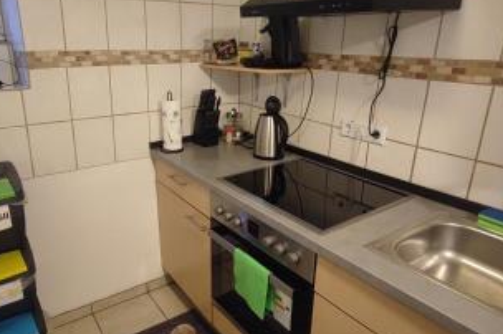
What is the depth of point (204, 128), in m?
1.922
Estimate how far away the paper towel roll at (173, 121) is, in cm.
179.8
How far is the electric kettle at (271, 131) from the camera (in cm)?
169.6
